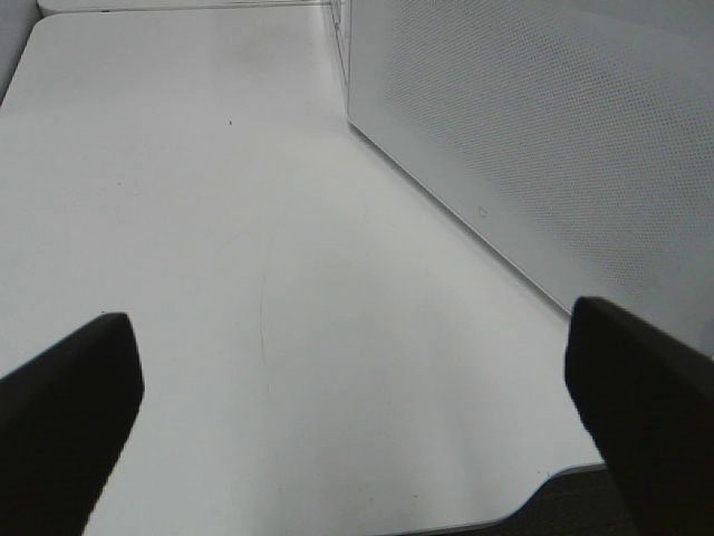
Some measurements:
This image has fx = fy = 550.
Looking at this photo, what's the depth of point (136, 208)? about 47.4cm
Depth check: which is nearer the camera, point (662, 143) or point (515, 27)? point (662, 143)
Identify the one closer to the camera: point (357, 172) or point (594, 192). point (594, 192)
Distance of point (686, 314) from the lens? about 31.5cm
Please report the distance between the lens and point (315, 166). about 51.3cm
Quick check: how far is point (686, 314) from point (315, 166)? about 32.0cm
